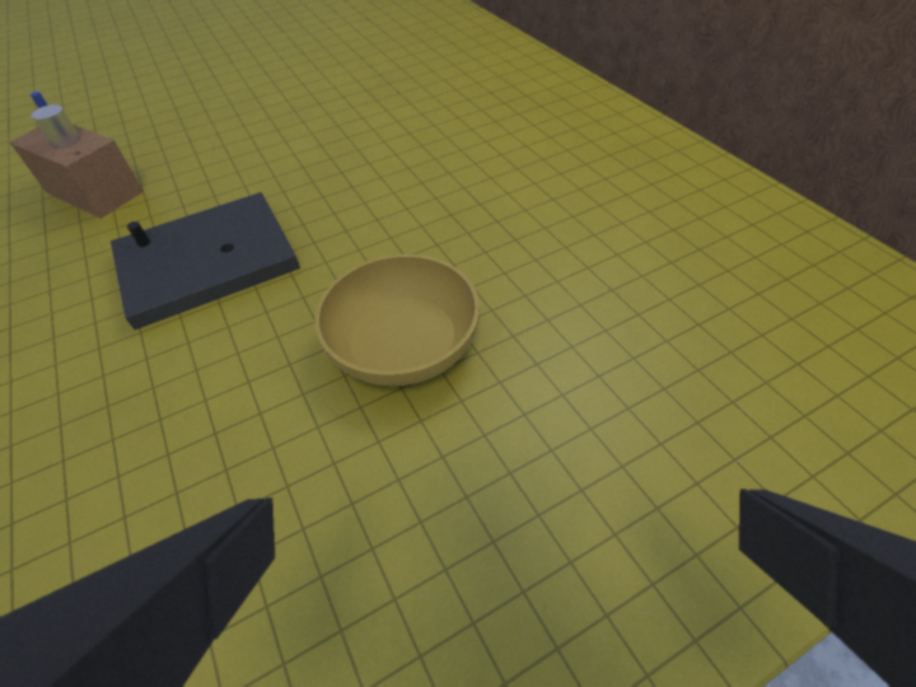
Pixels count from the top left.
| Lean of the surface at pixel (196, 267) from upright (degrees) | 90 |
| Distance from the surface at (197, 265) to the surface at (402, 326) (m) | 0.136 |
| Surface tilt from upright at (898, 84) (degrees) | 0 |
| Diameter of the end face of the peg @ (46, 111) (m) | 0.018 |
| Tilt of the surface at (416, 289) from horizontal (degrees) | 41 |
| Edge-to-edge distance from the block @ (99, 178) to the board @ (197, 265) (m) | 0.048 |
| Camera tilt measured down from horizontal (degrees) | 50 |
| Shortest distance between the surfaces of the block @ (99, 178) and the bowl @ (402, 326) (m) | 0.210 |
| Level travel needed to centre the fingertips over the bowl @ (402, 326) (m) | 0.153 |
